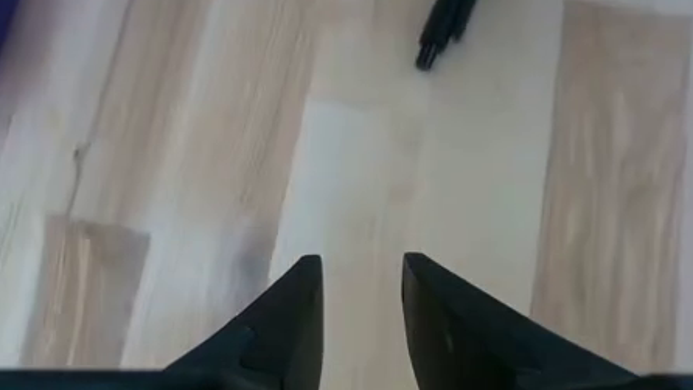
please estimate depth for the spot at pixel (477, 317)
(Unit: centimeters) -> 7.7 centimetres.
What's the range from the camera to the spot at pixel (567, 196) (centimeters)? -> 17.6 centimetres.
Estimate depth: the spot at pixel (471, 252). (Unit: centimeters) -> 17.2 centimetres.
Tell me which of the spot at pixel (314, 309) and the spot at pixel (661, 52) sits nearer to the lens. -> The spot at pixel (314, 309).
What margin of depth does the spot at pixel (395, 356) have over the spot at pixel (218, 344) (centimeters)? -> 9.9 centimetres.
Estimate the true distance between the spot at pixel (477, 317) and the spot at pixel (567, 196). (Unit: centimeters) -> 11.6 centimetres.
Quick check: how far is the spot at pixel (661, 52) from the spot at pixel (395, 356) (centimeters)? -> 14.5 centimetres.
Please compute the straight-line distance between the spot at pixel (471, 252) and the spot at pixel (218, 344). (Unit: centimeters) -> 12.2 centimetres.
